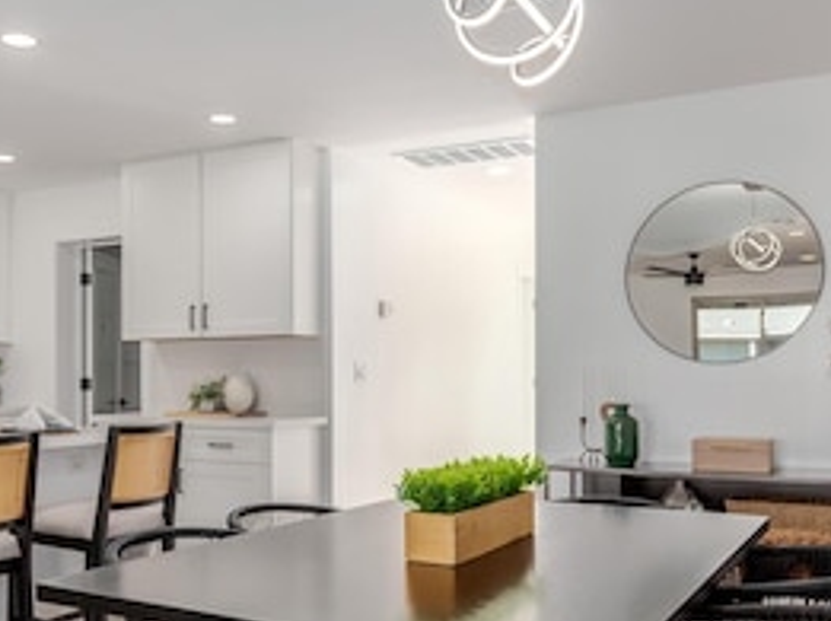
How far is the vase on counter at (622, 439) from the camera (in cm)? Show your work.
Edge pixels: (619, 401), (622, 468)
Real size ≈ 29.6 cm
Size in pixels = sqrt((622 - 619)^2 + (468 - 401)^2) = 67 px
Focal length ≈ 1010 px
Distance from the camera = focal length * real size / size in pixels = 1010 * 29.6 / 67 = 446.2 cm
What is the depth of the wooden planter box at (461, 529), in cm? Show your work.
Edge pixels: (403, 542), (535, 522)
Real size ≈ 26.7 cm
Size in pixels = sqrt((535 - 403)^2 + (542 - 522)^2) = 134 px
Distance from the camera = focal length * real size / size in pixels = 1010 * 26.7 / 134 = 201.2 cm
